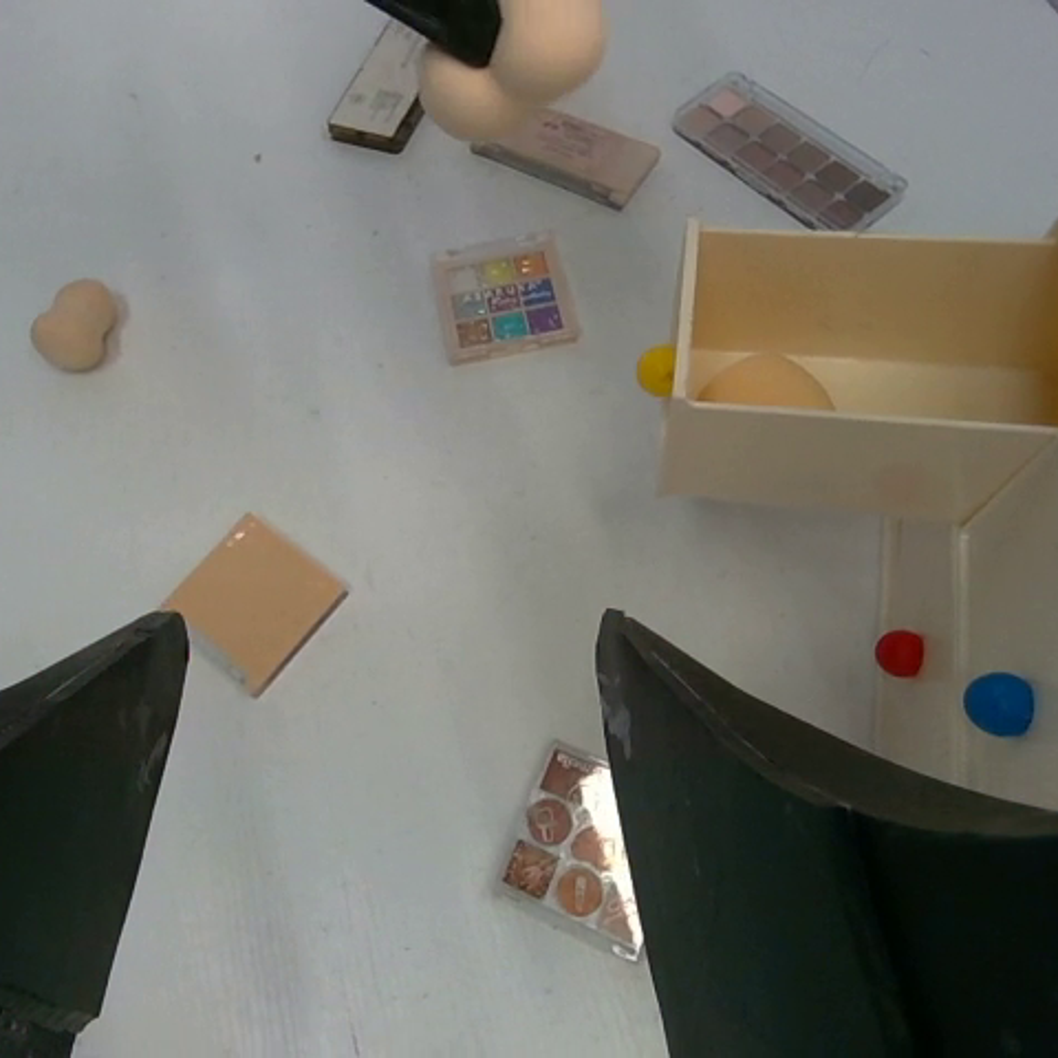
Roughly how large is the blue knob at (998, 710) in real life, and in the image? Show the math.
Actual size ≈ 1.8 cm
Endpoints: (998, 673), (998, 735)
Size in pixels = 735 - 673 = 62 px
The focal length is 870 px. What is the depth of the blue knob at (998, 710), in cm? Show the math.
Distance = focal length * actual size / size in pixels = 870 * 1.8 / 62 = 25.3 cm
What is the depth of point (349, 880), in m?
0.372
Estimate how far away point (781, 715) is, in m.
0.100
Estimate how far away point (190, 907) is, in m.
0.376
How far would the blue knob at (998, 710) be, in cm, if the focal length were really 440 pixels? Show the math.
Distance = focal length * actual size / size in pixels = 440 * 1.8 / 62 = 12.8 cm
